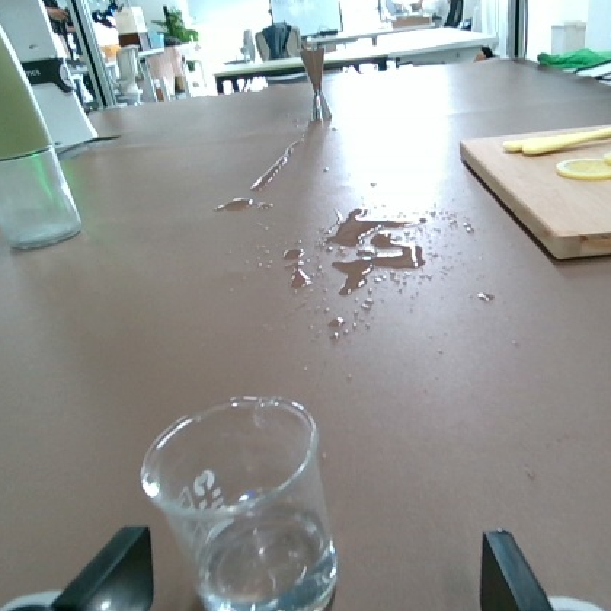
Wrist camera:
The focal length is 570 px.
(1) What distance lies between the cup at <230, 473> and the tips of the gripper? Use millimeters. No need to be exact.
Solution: 46 mm
